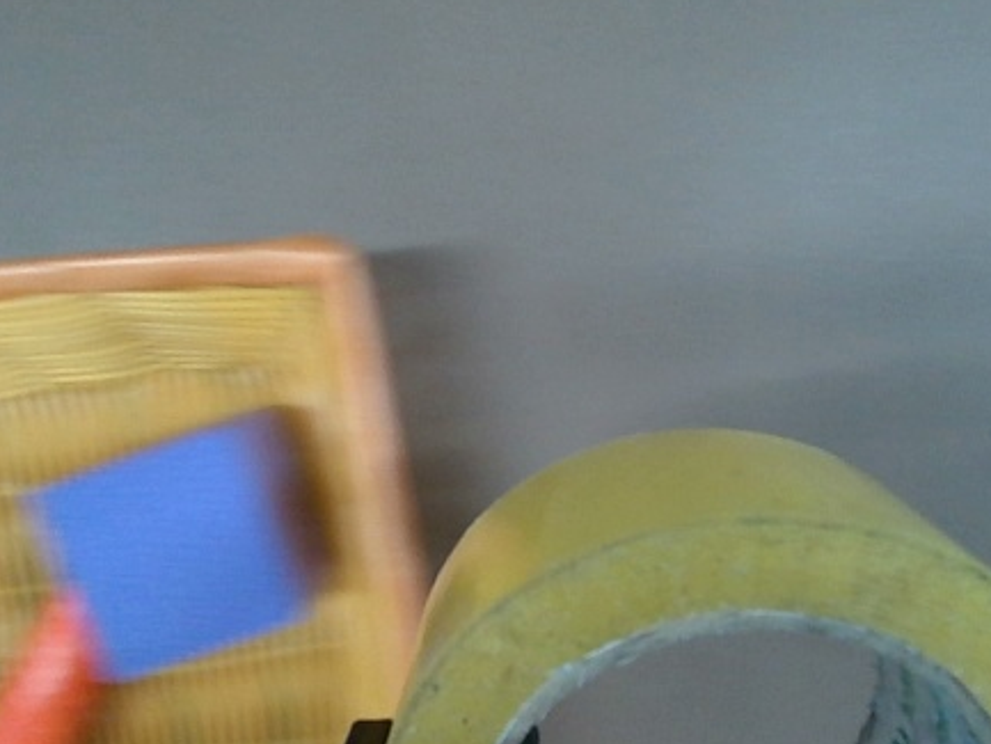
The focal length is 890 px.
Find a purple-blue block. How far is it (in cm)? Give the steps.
Pixel: (177, 545)
Opposite edges: (68, 590), (287, 511)
Size in pixels = sqrt((287 - 68)^2 + (590 - 511)^2) = 233 px
Real size ≈ 6.6 cm
Depth = focal length * real size / size in pixels = 890 * 6.6 / 233 = 25.2 cm
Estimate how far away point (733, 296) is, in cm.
30.8
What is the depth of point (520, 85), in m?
0.294
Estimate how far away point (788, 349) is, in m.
0.312
